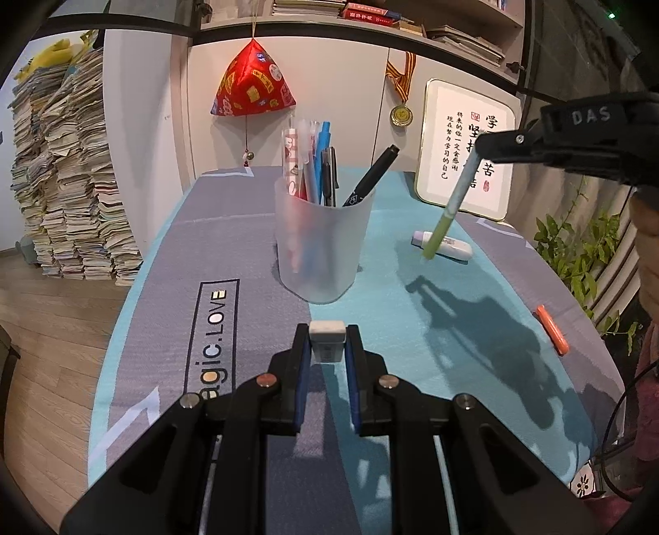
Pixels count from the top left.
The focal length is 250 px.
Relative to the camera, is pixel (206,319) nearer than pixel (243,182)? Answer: Yes.
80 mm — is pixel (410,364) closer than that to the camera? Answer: No.
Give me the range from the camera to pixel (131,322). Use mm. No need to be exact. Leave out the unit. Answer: 172
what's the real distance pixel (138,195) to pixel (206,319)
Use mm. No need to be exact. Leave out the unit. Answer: 643
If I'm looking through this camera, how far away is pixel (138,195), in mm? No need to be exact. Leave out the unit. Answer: 558
